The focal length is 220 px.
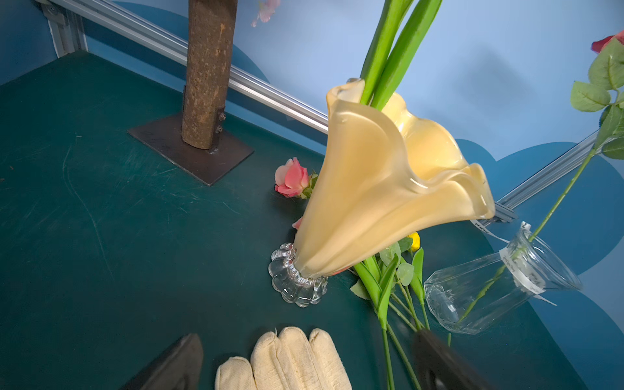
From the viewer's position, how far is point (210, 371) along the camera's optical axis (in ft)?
0.657

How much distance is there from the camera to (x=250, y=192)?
353 mm

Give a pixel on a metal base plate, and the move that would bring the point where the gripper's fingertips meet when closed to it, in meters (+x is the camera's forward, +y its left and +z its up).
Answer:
(189, 152), offset (0.248, 0.186, 0.132)

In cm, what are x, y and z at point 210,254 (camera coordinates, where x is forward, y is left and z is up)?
(26.5, 11.9, -5.3)

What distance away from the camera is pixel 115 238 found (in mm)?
230

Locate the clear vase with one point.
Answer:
[489, 290]

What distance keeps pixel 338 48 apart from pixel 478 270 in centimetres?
44.9

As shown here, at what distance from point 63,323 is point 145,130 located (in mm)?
254

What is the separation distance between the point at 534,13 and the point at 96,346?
780mm

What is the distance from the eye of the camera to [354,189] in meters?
0.162

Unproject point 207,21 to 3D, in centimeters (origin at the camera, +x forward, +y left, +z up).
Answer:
(24.6, 11.3, 19.6)

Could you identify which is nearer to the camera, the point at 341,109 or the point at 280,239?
the point at 341,109

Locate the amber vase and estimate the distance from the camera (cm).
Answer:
(371, 188), 14.9 cm

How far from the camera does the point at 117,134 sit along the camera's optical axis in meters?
0.306

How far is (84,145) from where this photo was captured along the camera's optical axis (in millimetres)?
275

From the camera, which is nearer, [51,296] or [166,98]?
[51,296]

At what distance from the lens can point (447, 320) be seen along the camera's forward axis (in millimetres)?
363

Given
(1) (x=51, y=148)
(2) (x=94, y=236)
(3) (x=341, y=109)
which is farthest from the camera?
(1) (x=51, y=148)

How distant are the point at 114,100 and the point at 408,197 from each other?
44.5 centimetres

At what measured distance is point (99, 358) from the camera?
17.5 cm
